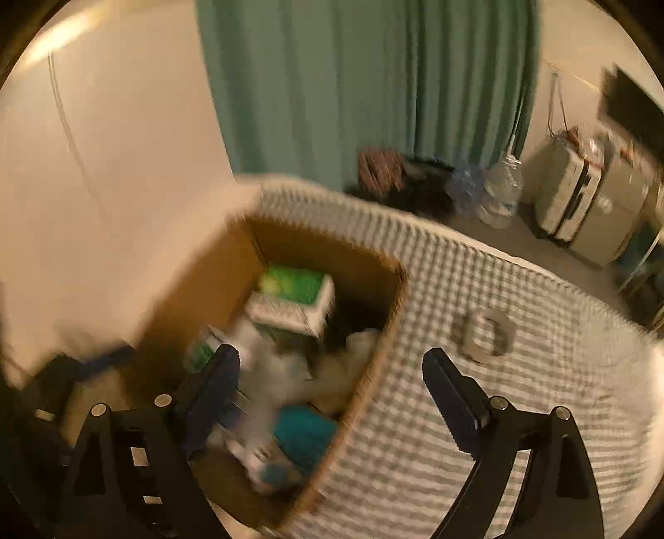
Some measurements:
The camera is separated from the surface at x=421, y=467 by 0.23m.
The camera is separated from the surface at x=133, y=238 by 0.40m.
The camera is separated from the surface at x=293, y=297 by 0.29m.
The camera is separated from the surface at x=267, y=77 by 0.56m.
